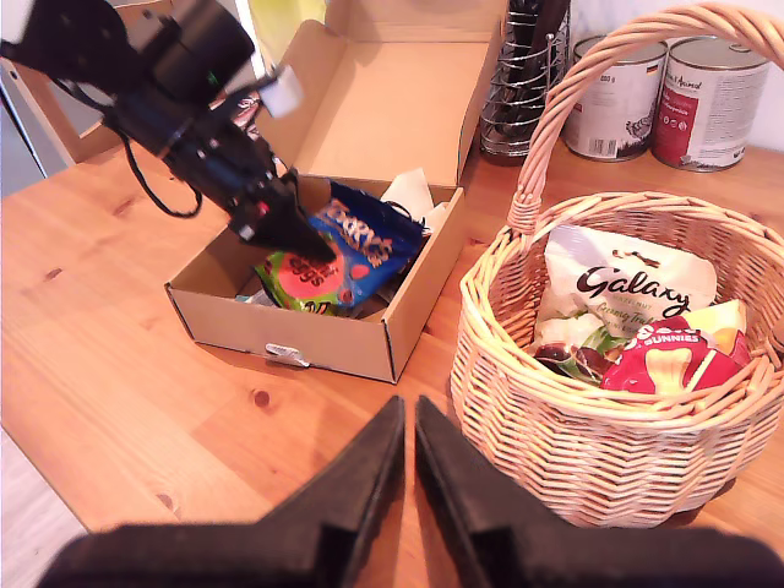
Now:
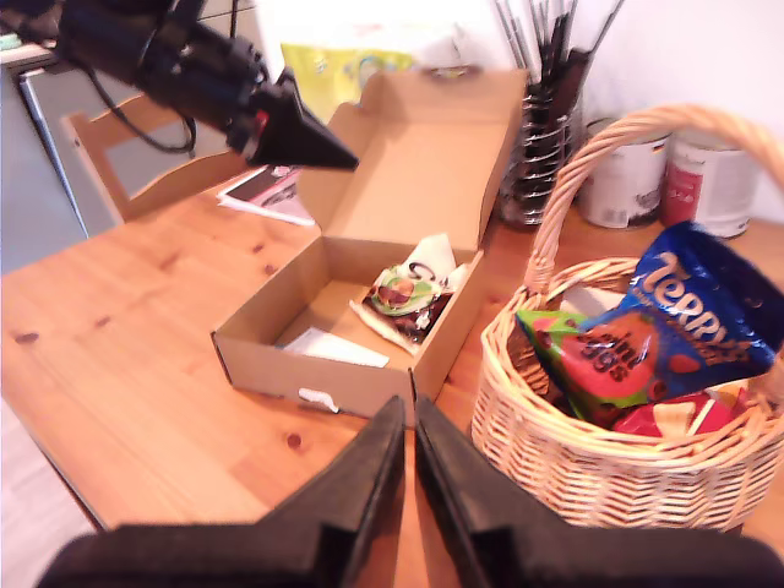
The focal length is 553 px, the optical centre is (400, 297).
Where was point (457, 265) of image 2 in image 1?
[435, 203]
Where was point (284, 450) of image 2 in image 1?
[252, 409]
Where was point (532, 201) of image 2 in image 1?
[515, 131]
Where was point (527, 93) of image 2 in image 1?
[510, 8]
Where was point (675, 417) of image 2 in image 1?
[670, 366]
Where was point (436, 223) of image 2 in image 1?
[412, 157]
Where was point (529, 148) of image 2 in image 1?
[513, 71]
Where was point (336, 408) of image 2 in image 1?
[306, 363]
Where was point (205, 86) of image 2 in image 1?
moved
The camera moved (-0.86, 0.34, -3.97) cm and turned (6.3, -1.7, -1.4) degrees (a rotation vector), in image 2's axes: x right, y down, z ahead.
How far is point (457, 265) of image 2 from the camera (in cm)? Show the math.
Same point in image 1: (435, 203)
Lens distortion: small
Without the rotation = (435, 203) rotated by (-6.3, 1.7, 1.4) degrees = (453, 266)
Parallax in x = 453 - 457 = -4 px, too small to triangulate
Depth ≈ 59.8 cm
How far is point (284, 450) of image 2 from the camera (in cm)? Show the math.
Same point in image 1: (252, 409)
Lens distortion: small
Without the rotation = (252, 409) rotated by (-6.3, 1.7, 1.4) degrees = (262, 469)
Parallax in x = 262 - 284 = -22 px
Pixels from centre = 262 - 400 = -138 px
Depth = (focal length · move right - pixels from centre · move ahead) / parallax = (553 · (-0.86) - (-138) · (-3.97)) / (-22) = (-475.58 - 547.86) / (-22) = -1023.44 / (-22) = 46.5 cm
